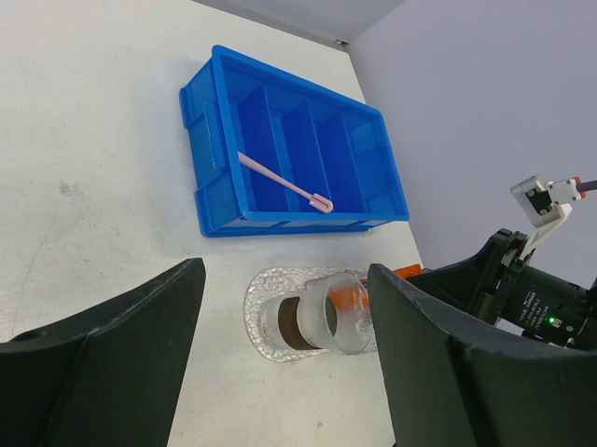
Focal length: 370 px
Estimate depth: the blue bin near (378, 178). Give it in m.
Roughly 0.631 m
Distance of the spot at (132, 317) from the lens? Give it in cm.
Roughly 8.8 cm
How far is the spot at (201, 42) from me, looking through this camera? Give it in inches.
Roughly 19.5 in
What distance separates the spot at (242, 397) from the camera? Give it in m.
Roughly 0.393 m
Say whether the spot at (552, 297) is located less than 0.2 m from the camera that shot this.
No
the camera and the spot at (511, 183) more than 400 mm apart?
Yes
